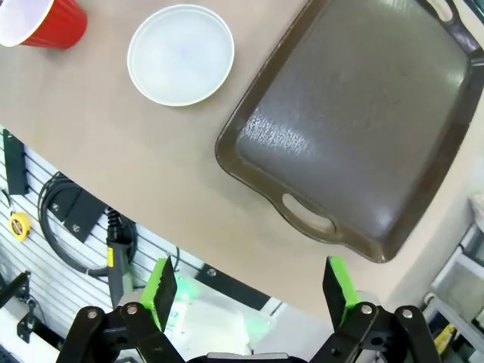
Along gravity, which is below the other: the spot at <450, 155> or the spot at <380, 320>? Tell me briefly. The one that's lower is the spot at <450, 155>.
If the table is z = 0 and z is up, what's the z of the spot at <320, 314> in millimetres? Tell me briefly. Measured up from the table, the spot at <320, 314> is at 0 mm.
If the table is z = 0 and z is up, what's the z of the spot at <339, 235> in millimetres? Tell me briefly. Relative to the table, the height of the spot at <339, 235> is 18 mm.
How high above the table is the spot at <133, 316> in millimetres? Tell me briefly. The spot at <133, 316> is 243 mm above the table.
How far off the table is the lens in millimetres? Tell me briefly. The camera is 325 mm above the table.
